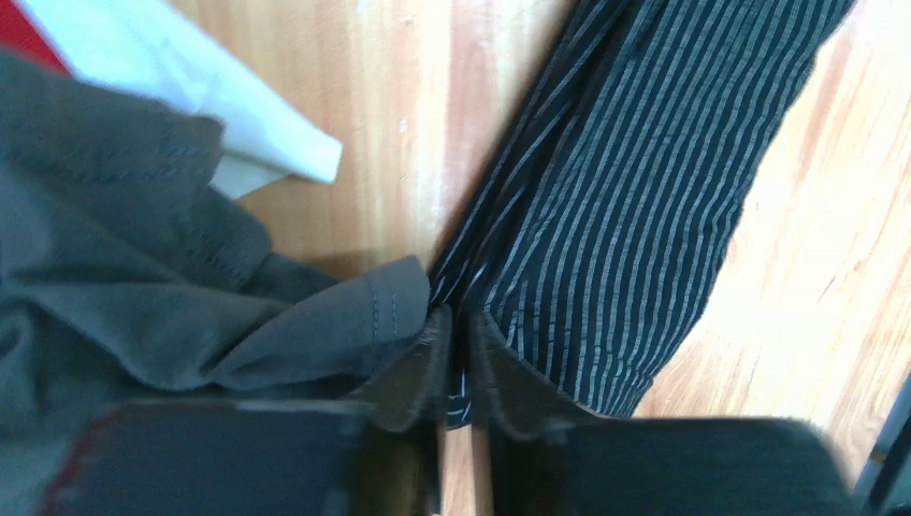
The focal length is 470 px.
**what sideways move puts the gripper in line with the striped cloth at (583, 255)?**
Right by 40 mm.

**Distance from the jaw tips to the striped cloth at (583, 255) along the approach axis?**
17 mm.

